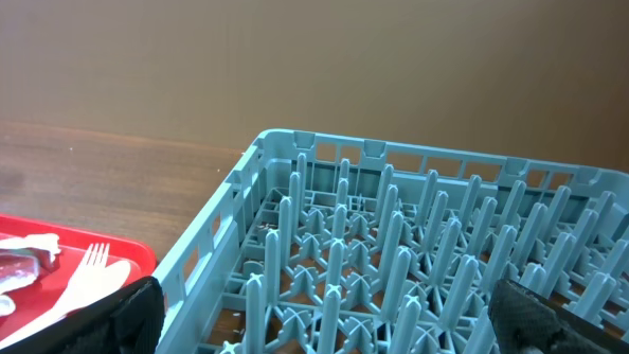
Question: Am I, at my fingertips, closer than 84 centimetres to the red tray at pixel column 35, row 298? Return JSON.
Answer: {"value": true}

